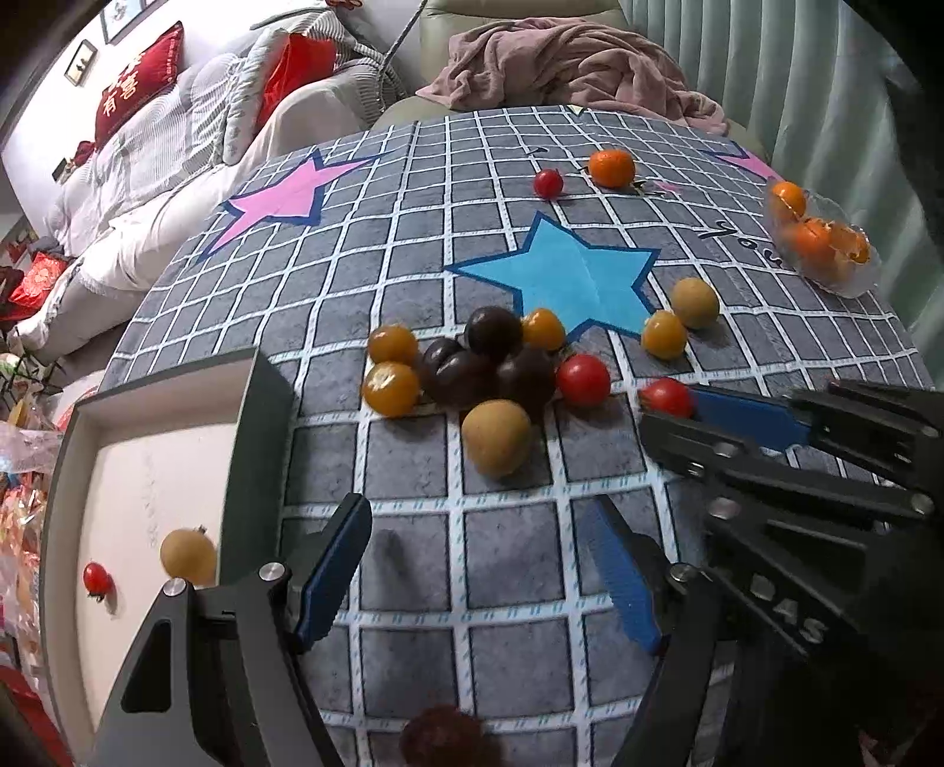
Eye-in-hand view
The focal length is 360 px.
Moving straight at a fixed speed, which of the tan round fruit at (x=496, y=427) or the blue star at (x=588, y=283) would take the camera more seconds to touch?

the blue star

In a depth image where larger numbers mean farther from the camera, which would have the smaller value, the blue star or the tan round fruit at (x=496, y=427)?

the tan round fruit

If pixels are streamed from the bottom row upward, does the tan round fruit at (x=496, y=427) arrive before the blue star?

yes

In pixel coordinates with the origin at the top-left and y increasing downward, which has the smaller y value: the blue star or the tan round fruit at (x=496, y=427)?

the blue star

